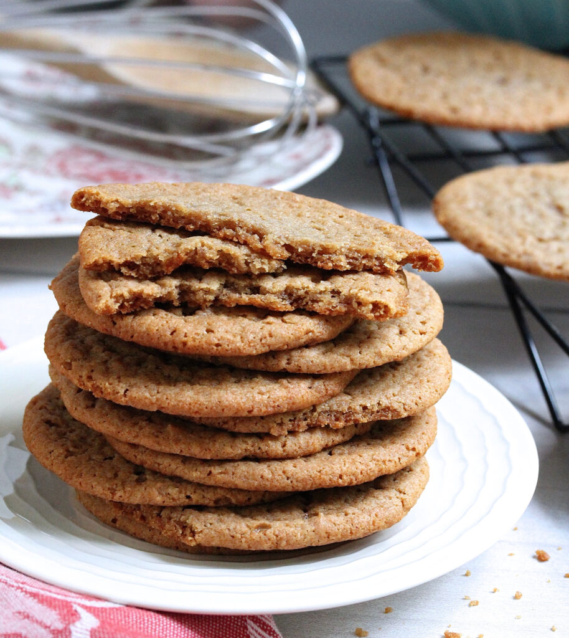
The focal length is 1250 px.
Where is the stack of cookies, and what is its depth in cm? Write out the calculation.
Position in the image: (240, 368)
Edges: (46, 346), (444, 390)
Apparent size = √((444 - 46)² + (390 - 346)²) = 400 px
Physical size ≈ 8.8 cm
Distance from the camera = focal length × physical size / apparent size = 1250 × 8.8 / 400 = 27.5 cm
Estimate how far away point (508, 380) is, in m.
0.384
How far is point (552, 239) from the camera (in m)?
0.376
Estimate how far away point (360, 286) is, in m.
0.270
